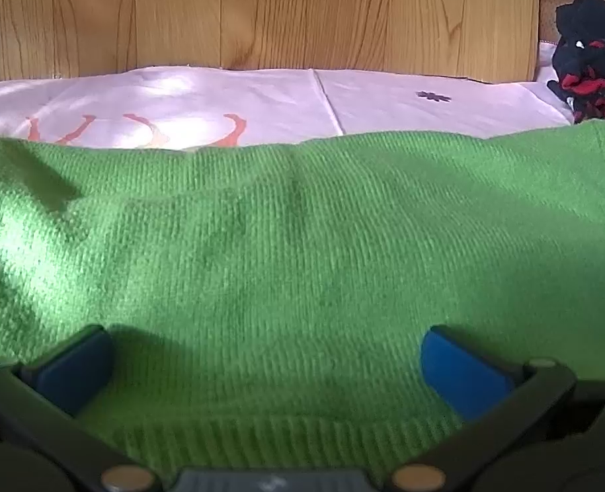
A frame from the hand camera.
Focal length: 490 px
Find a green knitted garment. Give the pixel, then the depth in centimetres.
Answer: <260, 239>, 17cm
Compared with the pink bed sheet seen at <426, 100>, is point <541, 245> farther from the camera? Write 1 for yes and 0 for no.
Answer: 0
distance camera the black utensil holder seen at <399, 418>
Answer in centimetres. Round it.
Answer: no black utensil holder visible
